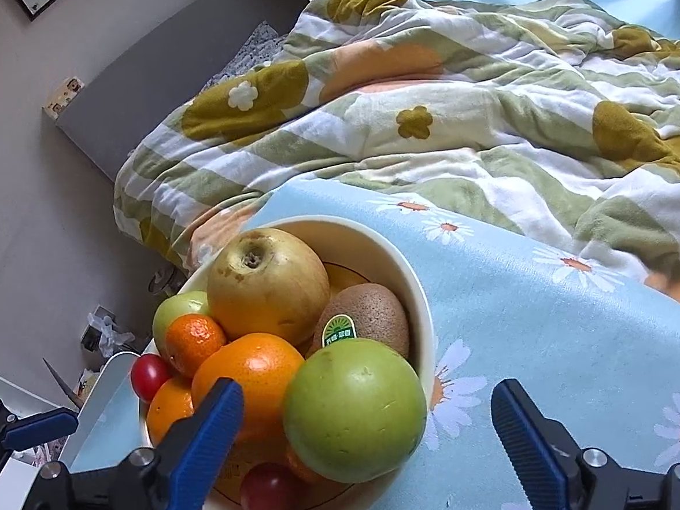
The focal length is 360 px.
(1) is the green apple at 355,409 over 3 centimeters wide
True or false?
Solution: true
